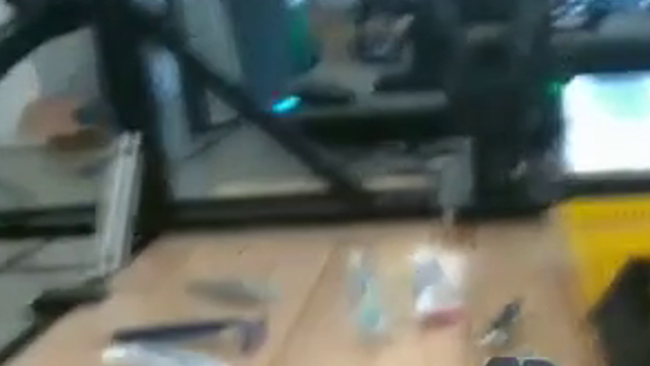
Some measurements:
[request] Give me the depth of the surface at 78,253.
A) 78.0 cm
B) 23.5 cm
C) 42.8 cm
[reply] A
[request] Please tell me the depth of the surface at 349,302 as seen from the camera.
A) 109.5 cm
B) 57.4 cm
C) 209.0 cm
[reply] B
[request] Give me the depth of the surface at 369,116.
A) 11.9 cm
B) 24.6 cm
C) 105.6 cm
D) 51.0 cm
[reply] C
